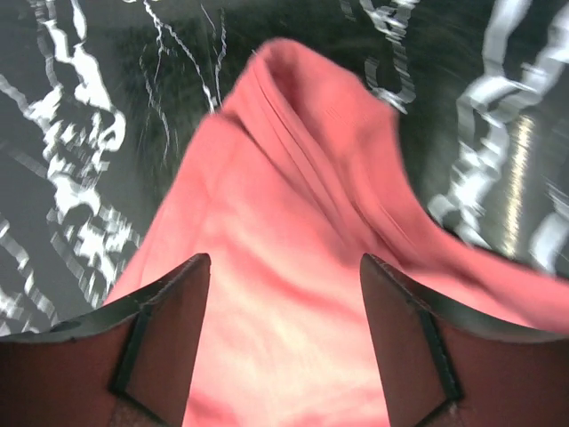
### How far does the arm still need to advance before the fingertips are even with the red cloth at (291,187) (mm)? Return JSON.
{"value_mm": 44}

